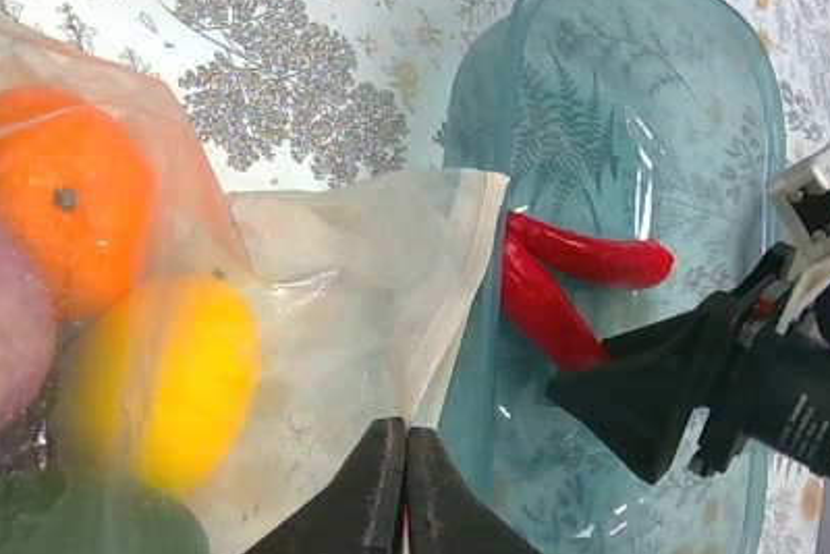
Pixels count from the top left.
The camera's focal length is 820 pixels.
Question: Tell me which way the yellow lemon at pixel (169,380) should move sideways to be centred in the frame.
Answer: right

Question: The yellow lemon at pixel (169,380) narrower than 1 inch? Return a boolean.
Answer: false

